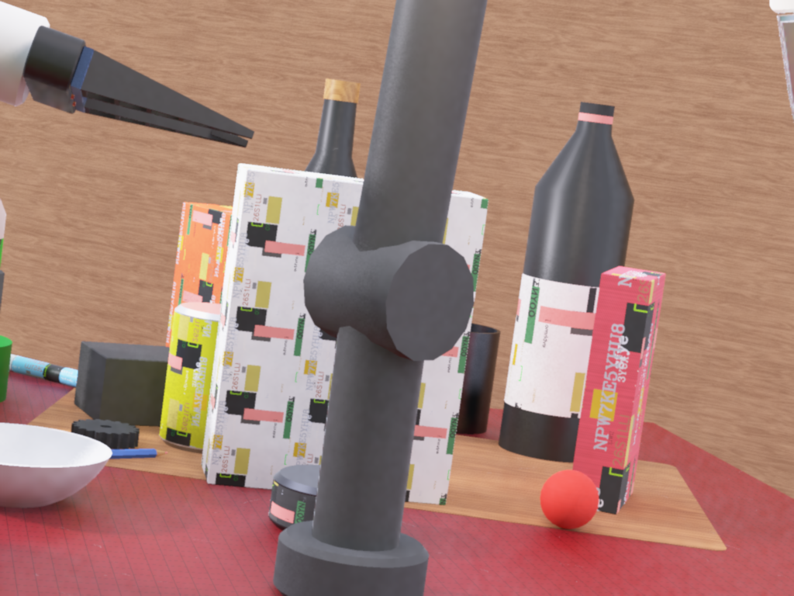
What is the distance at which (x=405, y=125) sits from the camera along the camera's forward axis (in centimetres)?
101.2

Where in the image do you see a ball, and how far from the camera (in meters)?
(569, 499), 1.291 meters

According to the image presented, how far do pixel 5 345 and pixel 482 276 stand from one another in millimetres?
3580

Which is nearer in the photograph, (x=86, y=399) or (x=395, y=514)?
(x=395, y=514)

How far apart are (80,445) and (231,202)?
4.238 m

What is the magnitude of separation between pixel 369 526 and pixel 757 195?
3.726 meters

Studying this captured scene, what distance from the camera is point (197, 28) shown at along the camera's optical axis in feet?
18.004

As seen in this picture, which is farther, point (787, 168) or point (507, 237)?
point (507, 237)

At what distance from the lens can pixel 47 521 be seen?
3.742ft

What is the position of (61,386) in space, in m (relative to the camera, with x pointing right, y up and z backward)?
(-0.299, -0.079, -1.600)

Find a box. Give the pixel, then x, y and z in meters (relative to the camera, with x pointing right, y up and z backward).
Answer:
(122, 382), at (-0.224, -0.068, -1.460)

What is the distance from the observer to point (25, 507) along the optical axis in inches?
45.82

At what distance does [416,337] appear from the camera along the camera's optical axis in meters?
1.013

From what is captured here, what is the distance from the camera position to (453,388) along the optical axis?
1.322 metres

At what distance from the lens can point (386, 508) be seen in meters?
1.036

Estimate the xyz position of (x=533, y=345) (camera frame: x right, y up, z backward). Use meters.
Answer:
(0.118, -0.041, -1.561)

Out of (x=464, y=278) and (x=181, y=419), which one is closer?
(x=464, y=278)

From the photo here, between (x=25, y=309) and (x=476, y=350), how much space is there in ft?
14.532

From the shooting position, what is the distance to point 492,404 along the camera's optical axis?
5018 millimetres
